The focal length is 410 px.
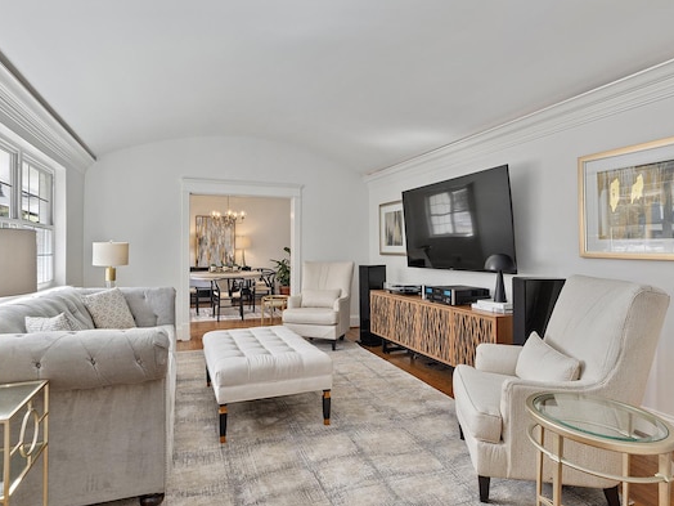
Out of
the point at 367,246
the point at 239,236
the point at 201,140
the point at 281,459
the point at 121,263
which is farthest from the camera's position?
the point at 239,236

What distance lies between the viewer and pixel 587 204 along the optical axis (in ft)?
10.2

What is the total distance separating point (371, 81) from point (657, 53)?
1.77 metres

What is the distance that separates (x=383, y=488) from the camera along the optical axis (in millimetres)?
2023

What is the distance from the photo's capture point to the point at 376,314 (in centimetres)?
497

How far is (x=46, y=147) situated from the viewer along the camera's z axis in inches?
137

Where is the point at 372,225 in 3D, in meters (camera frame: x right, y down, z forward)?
(0.52, -0.41, 6.20)

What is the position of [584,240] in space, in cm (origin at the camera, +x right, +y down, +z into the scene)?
(183, -10, 313)

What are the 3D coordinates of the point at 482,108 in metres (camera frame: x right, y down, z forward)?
(1.22, -1.21, 3.50)

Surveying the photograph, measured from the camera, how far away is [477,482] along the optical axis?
2.06 meters

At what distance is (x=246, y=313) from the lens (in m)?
7.17

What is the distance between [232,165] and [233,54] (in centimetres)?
271

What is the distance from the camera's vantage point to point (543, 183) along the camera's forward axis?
3504 millimetres

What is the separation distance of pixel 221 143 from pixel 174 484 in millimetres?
4324

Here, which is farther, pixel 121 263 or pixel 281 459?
pixel 121 263

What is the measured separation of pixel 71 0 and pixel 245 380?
2270 millimetres

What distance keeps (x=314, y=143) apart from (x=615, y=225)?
3.50 metres

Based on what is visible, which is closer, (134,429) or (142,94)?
(134,429)

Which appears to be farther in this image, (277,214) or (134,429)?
(277,214)

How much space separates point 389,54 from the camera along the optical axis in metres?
2.77

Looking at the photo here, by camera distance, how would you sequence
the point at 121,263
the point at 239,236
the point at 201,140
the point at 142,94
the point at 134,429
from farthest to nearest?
the point at 239,236, the point at 201,140, the point at 121,263, the point at 142,94, the point at 134,429

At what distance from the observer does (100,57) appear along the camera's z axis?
2.61 metres

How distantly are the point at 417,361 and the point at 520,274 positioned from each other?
4.64 feet
